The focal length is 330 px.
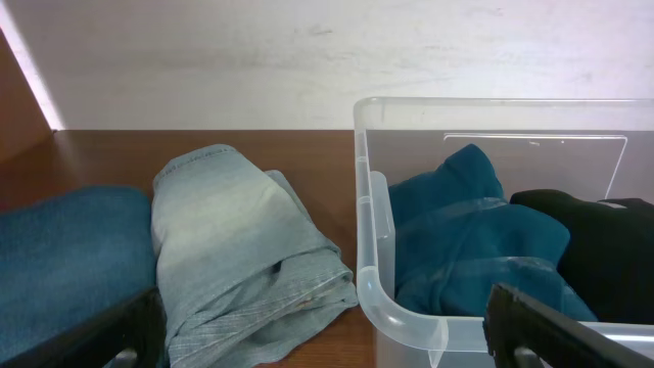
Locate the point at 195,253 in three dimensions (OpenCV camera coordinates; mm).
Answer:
(-115, 59, 287)

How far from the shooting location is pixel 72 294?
0.23m

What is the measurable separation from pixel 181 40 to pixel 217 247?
425mm

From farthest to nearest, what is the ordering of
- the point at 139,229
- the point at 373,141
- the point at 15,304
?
the point at 373,141 > the point at 139,229 > the point at 15,304

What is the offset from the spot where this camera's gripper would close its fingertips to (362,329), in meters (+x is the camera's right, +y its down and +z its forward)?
(0.029, 0.086, 0.179)

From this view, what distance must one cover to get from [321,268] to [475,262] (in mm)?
117

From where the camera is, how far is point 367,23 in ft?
1.73

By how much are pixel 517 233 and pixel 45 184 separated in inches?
23.55

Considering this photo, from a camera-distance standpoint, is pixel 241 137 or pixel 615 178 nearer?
pixel 615 178

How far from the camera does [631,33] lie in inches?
20.54

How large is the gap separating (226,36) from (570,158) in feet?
1.71

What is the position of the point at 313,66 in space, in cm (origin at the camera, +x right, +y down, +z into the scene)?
(-2.6, -20.1, 56.7)

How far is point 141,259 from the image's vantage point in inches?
10.96

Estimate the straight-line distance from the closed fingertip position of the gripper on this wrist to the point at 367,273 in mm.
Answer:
67

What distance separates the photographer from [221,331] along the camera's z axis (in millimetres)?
234

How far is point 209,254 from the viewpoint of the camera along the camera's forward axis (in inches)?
11.07

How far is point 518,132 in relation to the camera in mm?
353

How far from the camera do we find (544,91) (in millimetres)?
574

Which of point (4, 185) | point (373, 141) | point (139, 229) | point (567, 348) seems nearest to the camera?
point (567, 348)

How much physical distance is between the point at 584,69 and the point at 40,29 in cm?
91.5

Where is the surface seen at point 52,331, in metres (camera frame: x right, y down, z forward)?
(-0.173, 0.092, 0.206)

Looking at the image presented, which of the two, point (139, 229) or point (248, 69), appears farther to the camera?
point (248, 69)

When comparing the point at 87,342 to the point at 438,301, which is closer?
the point at 87,342

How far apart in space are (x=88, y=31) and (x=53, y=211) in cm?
39.5

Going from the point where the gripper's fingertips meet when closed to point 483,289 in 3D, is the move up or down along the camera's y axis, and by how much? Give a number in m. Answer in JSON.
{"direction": "down", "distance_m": 0.039}

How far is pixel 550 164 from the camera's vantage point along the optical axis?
1.206ft

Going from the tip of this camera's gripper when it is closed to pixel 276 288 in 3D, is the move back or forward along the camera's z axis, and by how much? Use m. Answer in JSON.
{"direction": "forward", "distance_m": 0.162}
